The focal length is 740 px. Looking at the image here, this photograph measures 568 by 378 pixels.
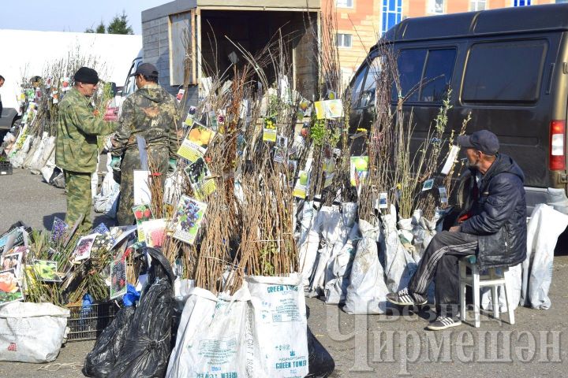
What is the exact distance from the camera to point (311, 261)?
602 cm

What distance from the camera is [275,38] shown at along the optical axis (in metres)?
13.7

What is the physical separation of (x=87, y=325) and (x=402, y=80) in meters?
4.87

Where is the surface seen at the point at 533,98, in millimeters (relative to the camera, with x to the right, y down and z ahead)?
(2349, -857, 6969)

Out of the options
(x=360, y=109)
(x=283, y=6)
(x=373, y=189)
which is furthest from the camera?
(x=283, y=6)

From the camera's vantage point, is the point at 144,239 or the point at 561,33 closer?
the point at 144,239

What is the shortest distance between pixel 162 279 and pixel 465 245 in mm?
2114

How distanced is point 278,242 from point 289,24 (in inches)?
378

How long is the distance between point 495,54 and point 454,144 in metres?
0.98

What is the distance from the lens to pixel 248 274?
4172 millimetres

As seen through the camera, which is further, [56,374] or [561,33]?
[561,33]

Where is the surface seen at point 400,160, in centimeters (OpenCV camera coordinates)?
(96, -24, 610)

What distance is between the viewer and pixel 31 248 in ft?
16.2

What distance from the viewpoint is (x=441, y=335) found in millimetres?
5000

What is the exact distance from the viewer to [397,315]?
17.7 feet

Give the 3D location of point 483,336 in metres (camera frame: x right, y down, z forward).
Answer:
(1.34, 0.99, 4.96)

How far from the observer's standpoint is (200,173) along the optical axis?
493 cm

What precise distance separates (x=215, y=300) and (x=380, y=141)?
8.31 ft

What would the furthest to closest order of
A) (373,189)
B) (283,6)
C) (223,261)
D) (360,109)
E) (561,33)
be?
(283,6), (360,109), (561,33), (373,189), (223,261)

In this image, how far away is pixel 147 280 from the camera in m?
4.56

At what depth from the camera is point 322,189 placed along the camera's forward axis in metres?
6.32

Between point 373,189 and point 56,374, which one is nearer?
point 56,374

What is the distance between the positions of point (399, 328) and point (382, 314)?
11.7 inches
